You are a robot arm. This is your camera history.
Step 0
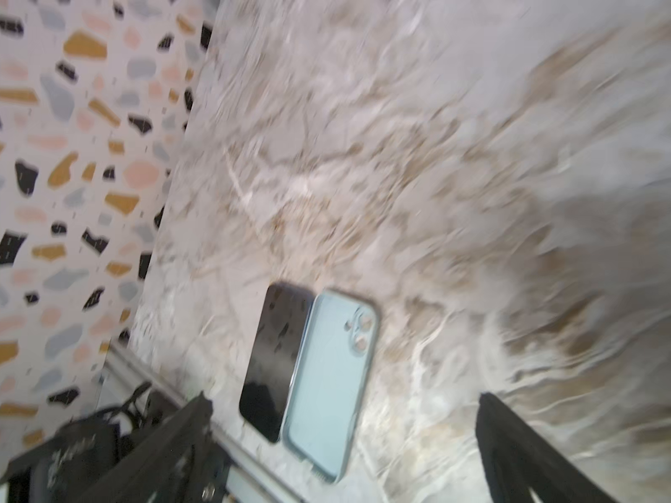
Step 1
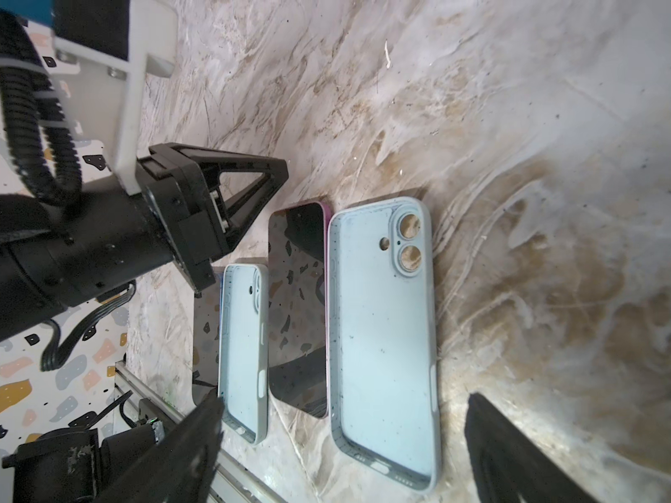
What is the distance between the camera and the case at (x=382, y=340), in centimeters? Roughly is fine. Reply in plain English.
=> Judging by eye, the case at (x=382, y=340) is 17 centimeters from the camera.
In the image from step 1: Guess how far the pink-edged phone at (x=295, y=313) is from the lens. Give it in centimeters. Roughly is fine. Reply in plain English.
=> From the lens, the pink-edged phone at (x=295, y=313) is about 23 centimeters away.
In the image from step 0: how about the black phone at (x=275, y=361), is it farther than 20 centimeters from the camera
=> yep
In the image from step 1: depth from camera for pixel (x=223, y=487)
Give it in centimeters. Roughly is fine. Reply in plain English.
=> Seen from the camera, pixel (x=223, y=487) lies at a depth of 29 centimeters.
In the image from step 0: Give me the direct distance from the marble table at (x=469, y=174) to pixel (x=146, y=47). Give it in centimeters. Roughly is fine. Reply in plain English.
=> The segment joining the marble table at (x=469, y=174) and pixel (x=146, y=47) has a length of 67 centimeters.
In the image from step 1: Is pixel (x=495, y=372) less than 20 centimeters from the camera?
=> yep
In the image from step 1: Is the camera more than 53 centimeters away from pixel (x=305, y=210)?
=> nope
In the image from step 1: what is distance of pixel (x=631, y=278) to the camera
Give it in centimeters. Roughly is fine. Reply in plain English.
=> The photo places pixel (x=631, y=278) at a depth of 10 centimeters.
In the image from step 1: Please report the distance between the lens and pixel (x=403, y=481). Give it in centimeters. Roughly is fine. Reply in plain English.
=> The camera is separated from pixel (x=403, y=481) by 16 centimeters.
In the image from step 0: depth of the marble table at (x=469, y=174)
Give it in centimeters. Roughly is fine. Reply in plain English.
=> Relative to the camera, the marble table at (x=469, y=174) sits at a depth of 24 centimeters.
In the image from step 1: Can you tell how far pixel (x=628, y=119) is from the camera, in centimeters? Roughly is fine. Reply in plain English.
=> Along the camera's viewing axis, pixel (x=628, y=119) is 11 centimeters out.
